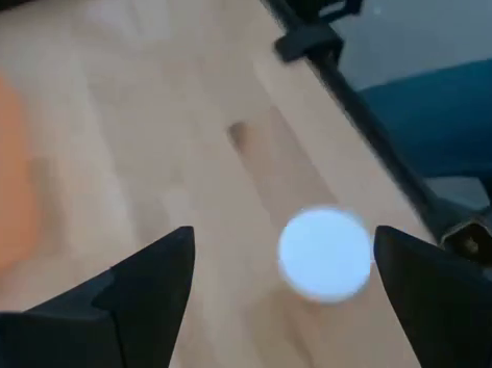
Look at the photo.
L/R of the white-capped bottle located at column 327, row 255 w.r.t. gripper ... Right.
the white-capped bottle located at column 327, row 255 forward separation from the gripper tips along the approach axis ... 4 centimetres.
